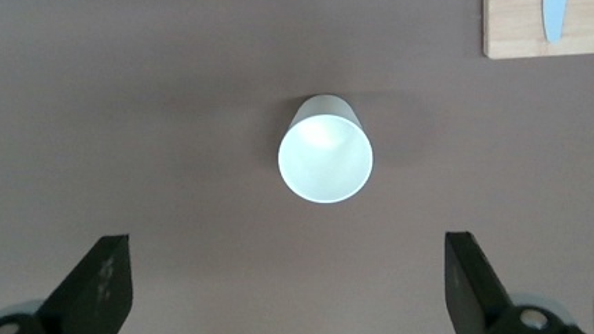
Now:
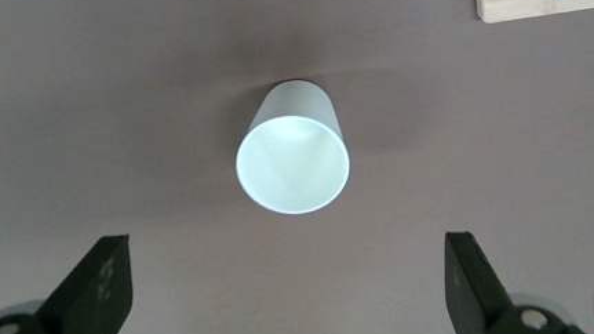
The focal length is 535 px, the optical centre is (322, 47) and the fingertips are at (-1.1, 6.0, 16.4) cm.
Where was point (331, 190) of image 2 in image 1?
[355, 184]
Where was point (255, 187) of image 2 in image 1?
[292, 174]
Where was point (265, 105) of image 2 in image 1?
[303, 109]
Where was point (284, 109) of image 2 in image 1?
[322, 110]
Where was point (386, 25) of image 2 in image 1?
[407, 55]
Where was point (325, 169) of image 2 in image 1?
[352, 165]
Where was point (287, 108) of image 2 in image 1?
[324, 109]
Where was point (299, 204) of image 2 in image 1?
[327, 194]
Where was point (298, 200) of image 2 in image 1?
[326, 190]
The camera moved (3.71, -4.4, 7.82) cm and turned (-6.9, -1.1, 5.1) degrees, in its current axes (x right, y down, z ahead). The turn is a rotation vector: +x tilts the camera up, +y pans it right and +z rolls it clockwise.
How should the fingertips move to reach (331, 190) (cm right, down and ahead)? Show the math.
In image 1: (355, 184)
Lens distortion: small
With the camera's turn undone = (355, 184) rotated by (6.9, 1.1, -5.1) degrees = (373, 114)
Disparity in y = 114 - 190 = -76 px
Pixels from centre = 114 - 47 = 67 px
Depth = (focal length × move down - pixels from centre × move ahead) / disparity = (535 × (-4.4) - 67 × 7.82) / (-76) = (-2354 - 523.94) / (-76) = -2877.94 / (-76) = 37.9 cm
Right of the camera = (x - centre x) × depth / focal length = (331 - 322) × 37.9 / 535 = 0.6 cm
Down from the camera = (y - centre y) × depth / focal length = (190 - 47) × 37.9 / 535 = 10.1 cm
From the fingertips = (right, down, depth) - fingertips = (0.6, 10.1, 37.9) - (-1.1, 6.0, 16.4) = (1.7, 4.1, 21.5) cm
Between the fingers? no
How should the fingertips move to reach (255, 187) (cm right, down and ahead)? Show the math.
In image 1: (292, 174)
Lens distortion: small
With the camera's turn undone = (292, 174) rotated by (6.9, 1.1, -5.1) degrees = (311, 109)
Disparity in y = 109 - 187 = -78 px
Pixels from centre = 109 - 47 = 62 px
Depth = (focal length × move down - pixels from centre × move ahead) / disparity = (535 × (-4.4) - 62 × 7.82) / (-78) = (-2354 - 484.84) / (-78) = -2838.84 / (-78) = 36.4 cm
Right of the camera = (x - centre x) × depth / focal length = (255 - 322) × 36.4 / 535 = -4.6 cm
Down from the camera = (y - centre y) × depth / focal length = (187 - 47) × 36.4 / 535 = 9.5 cm
From the fingertips = (right, down, depth) - fingertips = (-4.6, 9.5, 36.4) - (-1.1, 6.0, 16.4) = (-3.5, 3.5, 20.0) cm
Between the fingers? no
